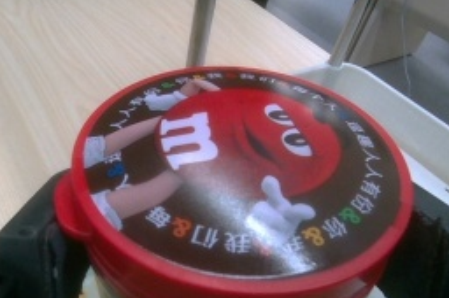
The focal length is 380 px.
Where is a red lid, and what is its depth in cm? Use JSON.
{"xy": [234, 195], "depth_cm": 7.0}
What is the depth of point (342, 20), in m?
2.179
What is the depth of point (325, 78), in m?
0.355
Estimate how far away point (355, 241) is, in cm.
6.5
